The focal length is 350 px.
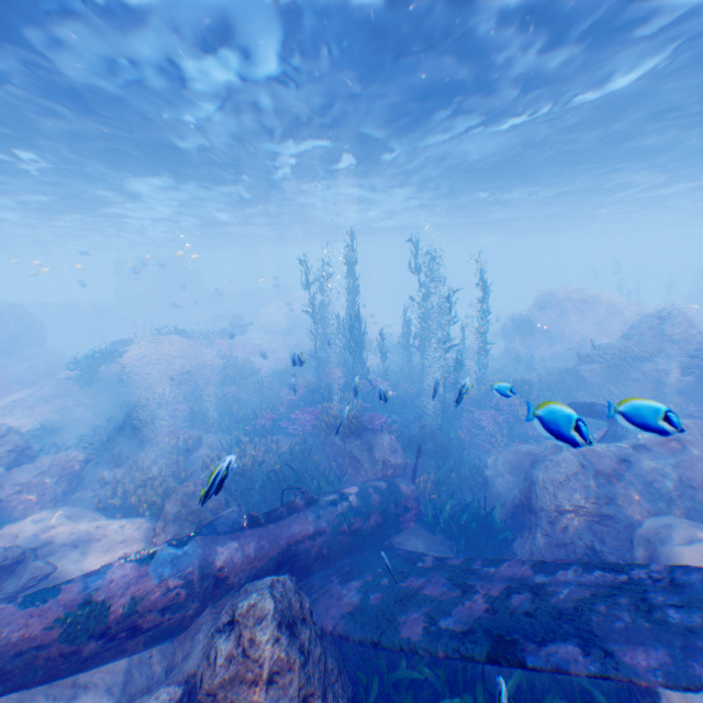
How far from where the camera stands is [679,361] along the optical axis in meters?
13.6

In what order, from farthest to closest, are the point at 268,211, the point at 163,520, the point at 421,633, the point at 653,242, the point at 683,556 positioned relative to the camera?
the point at 653,242, the point at 268,211, the point at 163,520, the point at 683,556, the point at 421,633

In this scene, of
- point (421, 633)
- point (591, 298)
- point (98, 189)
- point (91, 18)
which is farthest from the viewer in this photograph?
point (591, 298)

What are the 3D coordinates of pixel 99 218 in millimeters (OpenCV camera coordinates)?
(-21168, -11207, 29516)

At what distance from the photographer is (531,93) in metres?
12.8

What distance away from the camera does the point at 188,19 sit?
8.80 meters

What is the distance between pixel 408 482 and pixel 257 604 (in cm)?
592

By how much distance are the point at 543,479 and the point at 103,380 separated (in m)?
19.9

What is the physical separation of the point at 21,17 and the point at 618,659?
16226mm

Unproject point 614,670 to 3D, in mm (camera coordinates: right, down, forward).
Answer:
(2536, 3076, 3389)

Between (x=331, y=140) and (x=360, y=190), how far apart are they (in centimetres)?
853

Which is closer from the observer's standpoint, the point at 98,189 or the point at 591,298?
the point at 98,189

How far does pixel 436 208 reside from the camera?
30.5 meters

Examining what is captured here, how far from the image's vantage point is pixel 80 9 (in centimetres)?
838

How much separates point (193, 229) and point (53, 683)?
3732 centimetres

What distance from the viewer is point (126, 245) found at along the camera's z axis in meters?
44.9

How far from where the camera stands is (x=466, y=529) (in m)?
8.10

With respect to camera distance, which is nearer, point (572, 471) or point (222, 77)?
point (572, 471)

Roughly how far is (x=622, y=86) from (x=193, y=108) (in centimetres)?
1548

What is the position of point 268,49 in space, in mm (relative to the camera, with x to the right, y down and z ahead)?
(-2361, -8585, 10008)

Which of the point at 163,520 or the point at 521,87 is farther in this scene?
the point at 521,87

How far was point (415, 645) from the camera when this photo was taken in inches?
179

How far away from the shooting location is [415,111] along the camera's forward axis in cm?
1378
